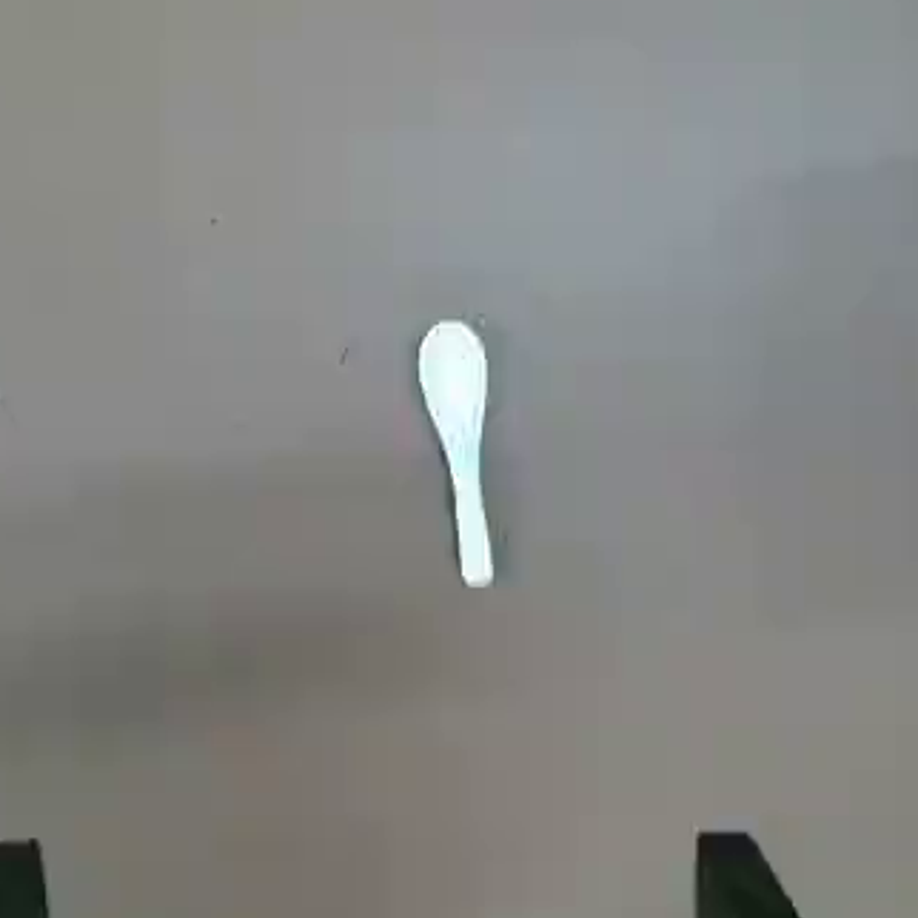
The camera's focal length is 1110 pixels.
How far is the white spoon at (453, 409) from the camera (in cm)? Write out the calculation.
Physical span ≈ 13.9 cm
Opposite edges: (451, 320), (459, 568)
Span in the image = √((459 − 451)² + (568 − 320)²) = 248 px
Distance from the camera = focal length × physical span / span in the image = 1110 × 13.9 / 248 = 62.2 cm
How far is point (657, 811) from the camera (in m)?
0.642
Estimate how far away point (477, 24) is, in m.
0.583
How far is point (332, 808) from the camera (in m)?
0.642
